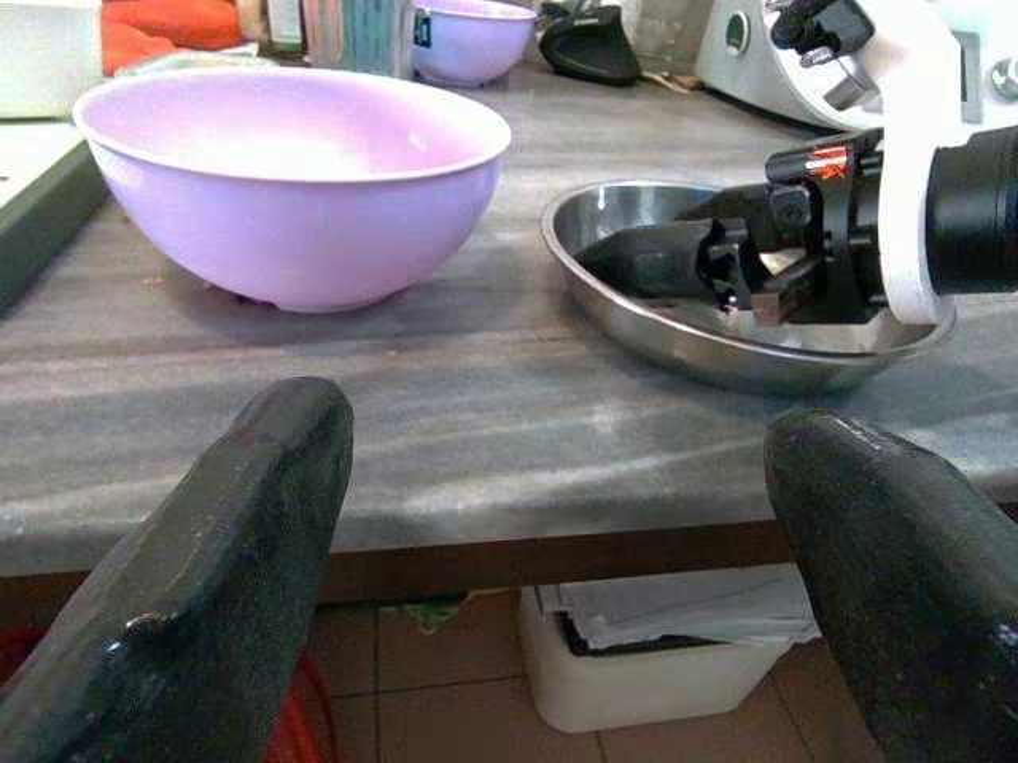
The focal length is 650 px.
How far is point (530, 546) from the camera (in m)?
0.19
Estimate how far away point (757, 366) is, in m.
0.21
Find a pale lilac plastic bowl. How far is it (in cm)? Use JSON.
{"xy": [306, 189], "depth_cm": 17.7}
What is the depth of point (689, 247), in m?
0.21
